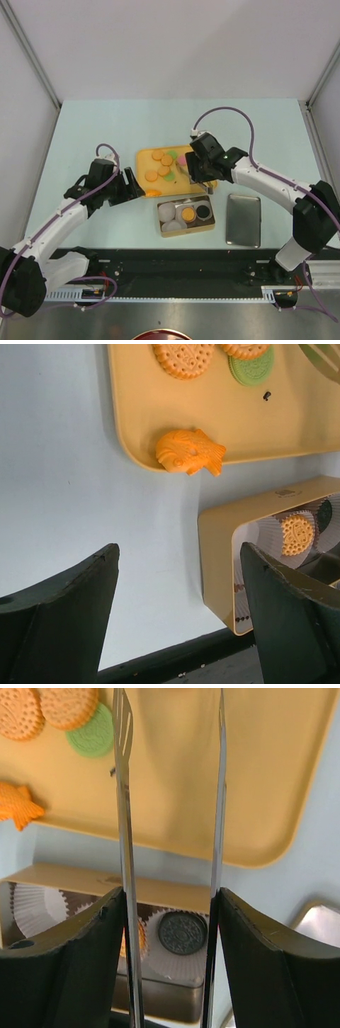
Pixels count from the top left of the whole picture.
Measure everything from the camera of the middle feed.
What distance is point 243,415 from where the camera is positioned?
247 mm

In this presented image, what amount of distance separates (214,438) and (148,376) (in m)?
0.075

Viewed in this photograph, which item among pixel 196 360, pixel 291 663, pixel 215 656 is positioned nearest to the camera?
pixel 291 663

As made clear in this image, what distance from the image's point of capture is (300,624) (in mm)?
73

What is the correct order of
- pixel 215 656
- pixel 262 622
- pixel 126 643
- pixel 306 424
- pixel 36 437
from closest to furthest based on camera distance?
pixel 262 622
pixel 36 437
pixel 126 643
pixel 306 424
pixel 215 656

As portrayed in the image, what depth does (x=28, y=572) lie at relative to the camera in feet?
0.663

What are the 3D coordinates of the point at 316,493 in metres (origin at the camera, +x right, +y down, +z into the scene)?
(0.145, -0.020, 0.266)

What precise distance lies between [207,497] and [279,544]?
8.5 cm

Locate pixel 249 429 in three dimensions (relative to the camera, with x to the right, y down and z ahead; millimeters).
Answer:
(74, -79, 254)

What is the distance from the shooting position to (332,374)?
21.9 centimetres

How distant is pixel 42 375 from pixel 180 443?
9.7 centimetres

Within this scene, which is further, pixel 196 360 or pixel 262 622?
pixel 196 360

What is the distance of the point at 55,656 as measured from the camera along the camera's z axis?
0.079 metres

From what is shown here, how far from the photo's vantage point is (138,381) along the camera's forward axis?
0.198 m

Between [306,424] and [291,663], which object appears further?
[306,424]

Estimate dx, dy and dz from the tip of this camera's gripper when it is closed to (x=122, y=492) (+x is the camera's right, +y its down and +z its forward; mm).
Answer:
(-42, -35, 69)

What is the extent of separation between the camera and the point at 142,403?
204mm

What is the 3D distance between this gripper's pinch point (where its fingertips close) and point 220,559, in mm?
99

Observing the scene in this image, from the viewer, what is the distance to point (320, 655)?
0.063 meters

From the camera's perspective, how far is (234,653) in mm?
336

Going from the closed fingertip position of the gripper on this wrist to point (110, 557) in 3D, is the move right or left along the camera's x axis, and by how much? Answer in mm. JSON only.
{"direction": "left", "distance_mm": 34}

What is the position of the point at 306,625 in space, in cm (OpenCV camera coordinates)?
(3.5, 2.9, 6.9)

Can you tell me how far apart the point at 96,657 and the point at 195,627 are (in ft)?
0.664

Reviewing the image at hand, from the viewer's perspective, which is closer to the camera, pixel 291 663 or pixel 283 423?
pixel 291 663

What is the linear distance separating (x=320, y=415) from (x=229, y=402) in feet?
0.410

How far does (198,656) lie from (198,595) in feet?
0.279

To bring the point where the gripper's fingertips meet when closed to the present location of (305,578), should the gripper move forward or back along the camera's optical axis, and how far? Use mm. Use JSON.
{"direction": "back", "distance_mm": 58}
